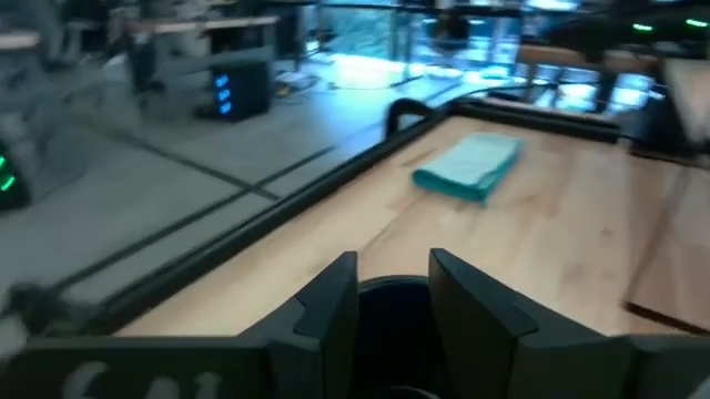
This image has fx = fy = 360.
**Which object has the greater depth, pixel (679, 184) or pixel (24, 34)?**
pixel (24, 34)

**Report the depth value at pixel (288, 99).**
13.1 ft

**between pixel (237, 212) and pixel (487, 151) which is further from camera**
pixel (237, 212)

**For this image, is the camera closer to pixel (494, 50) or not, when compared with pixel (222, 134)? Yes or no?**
no

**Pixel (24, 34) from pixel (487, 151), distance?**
9.3 ft

